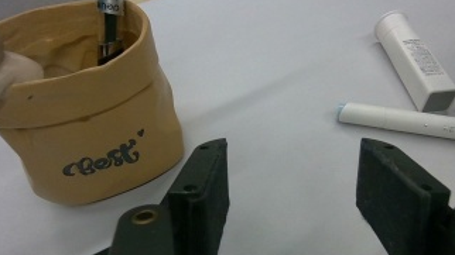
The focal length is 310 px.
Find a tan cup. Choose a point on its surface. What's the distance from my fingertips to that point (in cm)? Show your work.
Where the fingertips would meet: pixel (294, 161), depth: about 11.4 cm
Tan cup: pixel (86, 121), depth: about 12.5 cm
Forward = object depth - fingertip depth = 12.5 - 11.4 = 1.1 cm
Right of the fingertips: about -8.4 cm
Down from the fingertips: about -1.5 cm
Total distance = sqrt(forward^2 + right^2 + down^2) = sqrt(1.1^2 + (-8.4)^2 + (-1.5)^2) = 8.6 cm
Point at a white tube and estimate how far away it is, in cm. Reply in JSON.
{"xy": [431, 88], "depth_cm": 18.5}
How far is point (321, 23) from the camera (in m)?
0.282
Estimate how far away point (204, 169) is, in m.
0.083
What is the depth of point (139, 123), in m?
0.140
